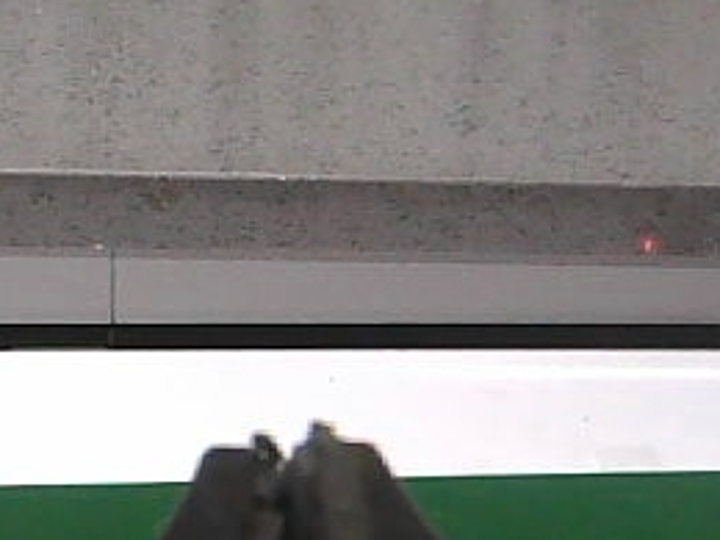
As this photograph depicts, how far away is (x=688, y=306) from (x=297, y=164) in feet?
0.695

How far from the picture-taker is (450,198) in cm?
61.4

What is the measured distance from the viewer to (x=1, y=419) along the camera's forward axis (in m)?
0.584

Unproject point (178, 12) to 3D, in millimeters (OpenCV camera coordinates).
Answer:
(-102, -145, 756)

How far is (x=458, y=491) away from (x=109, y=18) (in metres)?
0.385

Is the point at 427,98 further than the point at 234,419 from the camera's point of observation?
Yes

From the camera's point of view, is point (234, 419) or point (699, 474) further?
point (234, 419)

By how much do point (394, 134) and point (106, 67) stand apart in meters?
0.154

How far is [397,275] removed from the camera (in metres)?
0.643

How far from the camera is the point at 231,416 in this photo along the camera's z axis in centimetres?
60.2

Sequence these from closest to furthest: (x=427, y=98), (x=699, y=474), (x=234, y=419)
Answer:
(x=699, y=474) → (x=234, y=419) → (x=427, y=98)

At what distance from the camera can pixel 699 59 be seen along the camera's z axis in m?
0.764

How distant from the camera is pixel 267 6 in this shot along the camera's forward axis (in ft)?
2.553

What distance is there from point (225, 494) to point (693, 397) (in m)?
0.570

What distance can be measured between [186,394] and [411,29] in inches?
10.64

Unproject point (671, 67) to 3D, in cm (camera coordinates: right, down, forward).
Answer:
(16.9, -11.0, 74.8)

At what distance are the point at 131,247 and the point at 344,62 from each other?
17.5cm

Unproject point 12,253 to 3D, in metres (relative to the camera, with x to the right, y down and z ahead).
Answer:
(-0.156, -0.007, 0.603)

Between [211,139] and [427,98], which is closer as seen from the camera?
[211,139]

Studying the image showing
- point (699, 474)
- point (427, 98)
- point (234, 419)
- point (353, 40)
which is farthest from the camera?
point (353, 40)

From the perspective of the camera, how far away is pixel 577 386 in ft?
2.129

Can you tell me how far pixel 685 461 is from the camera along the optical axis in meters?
0.607

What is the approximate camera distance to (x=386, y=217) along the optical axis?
0.616m
